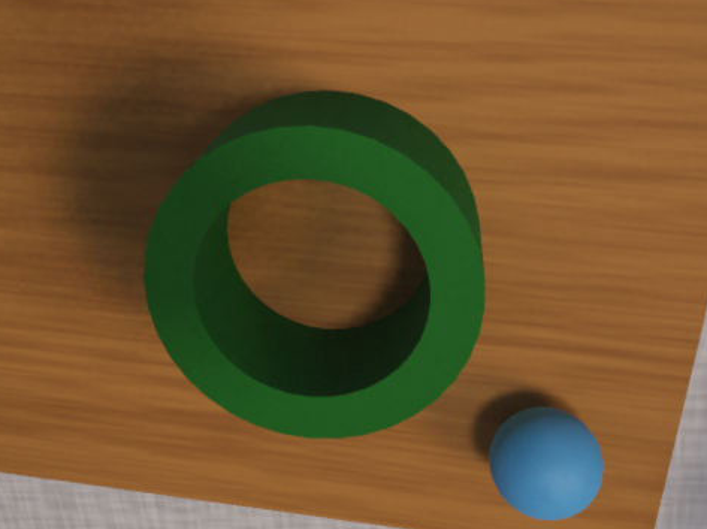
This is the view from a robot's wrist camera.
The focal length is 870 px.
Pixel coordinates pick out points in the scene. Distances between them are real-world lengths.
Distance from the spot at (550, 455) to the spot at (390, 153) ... 0.124 m
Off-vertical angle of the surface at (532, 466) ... 54 degrees
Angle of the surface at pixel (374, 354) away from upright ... 0 degrees
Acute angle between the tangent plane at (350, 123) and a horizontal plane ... 90 degrees
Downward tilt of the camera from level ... 66 degrees
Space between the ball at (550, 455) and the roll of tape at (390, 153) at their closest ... 0.038 m
